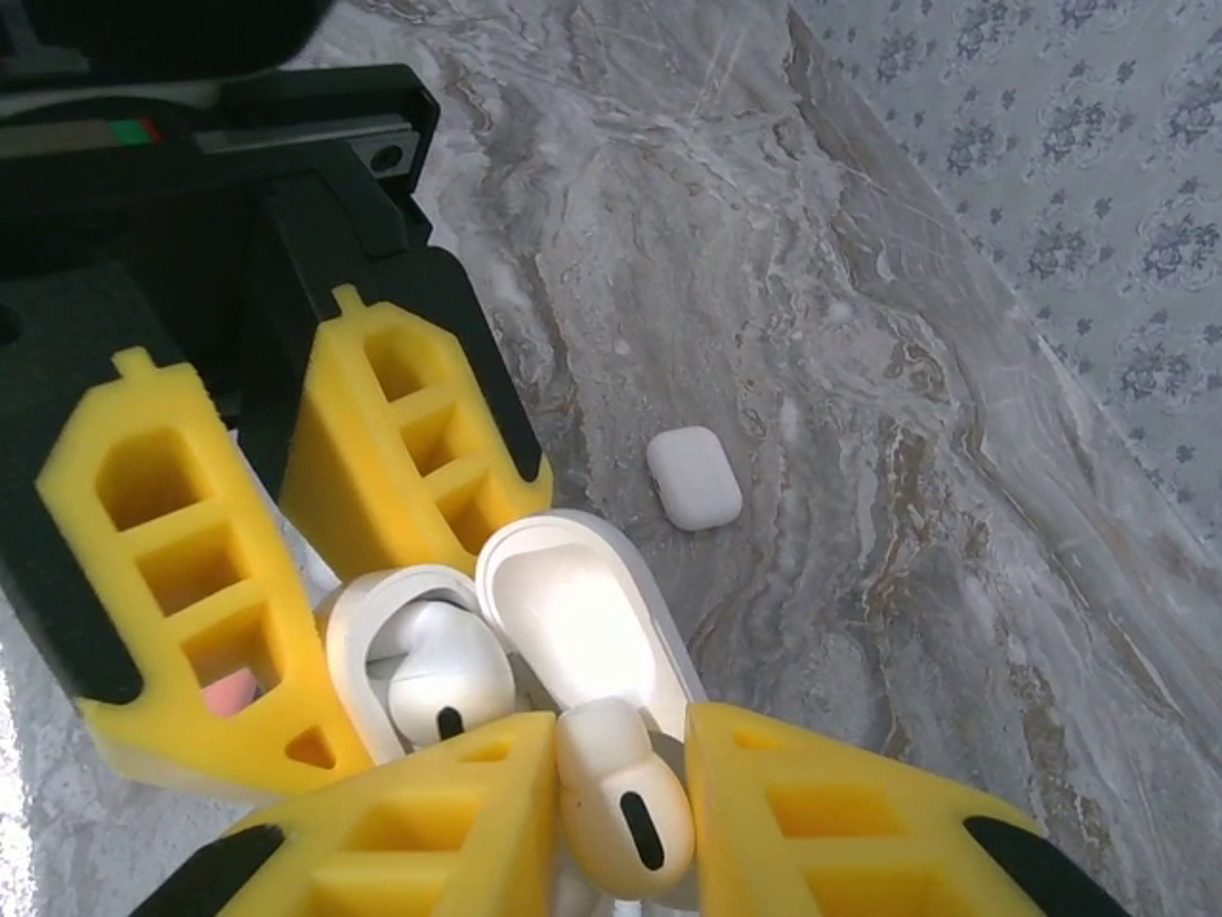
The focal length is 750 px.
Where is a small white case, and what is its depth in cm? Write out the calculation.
Pixel: (690, 467)
Opposite edges: (677, 431), (712, 526)
Apparent size = sqrt((712 - 677)**2 + (526 - 431)**2) = 101 px
Real size ~ 5.7 cm
Distance from the camera = focal length * real size / apparent size = 750 * 5.7 / 101 = 42.3 cm
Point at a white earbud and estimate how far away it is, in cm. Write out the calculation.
Pixel: (625, 812)
Opposite edges: (562, 819), (677, 780)
Apparent size = sqrt((677 - 562)**2 + (819 - 780)**2) = 121 px
Real size ~ 1.4 cm
Distance from the camera = focal length * real size / apparent size = 750 * 1.4 / 121 = 8.7 cm
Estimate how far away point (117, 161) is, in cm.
9.2
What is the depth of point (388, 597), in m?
0.092
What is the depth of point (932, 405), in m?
0.508
